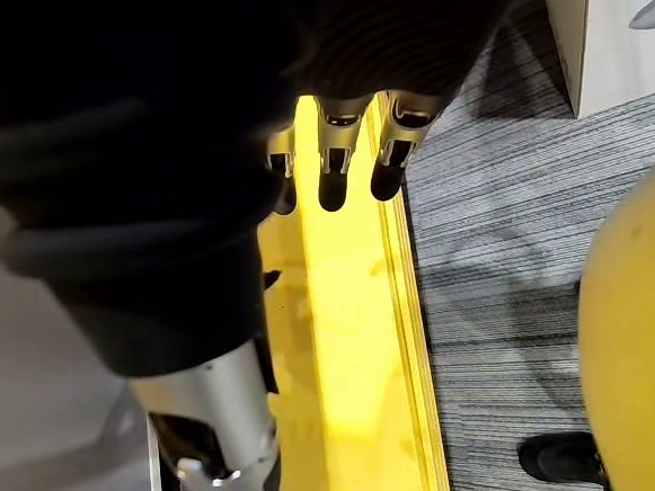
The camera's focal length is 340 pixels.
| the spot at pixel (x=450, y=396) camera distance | 22 in. |
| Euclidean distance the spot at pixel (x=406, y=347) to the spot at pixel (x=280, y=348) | 7 in. |
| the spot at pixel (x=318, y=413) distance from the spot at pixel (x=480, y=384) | 11 in. |
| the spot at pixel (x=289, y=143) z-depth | 5 in. |
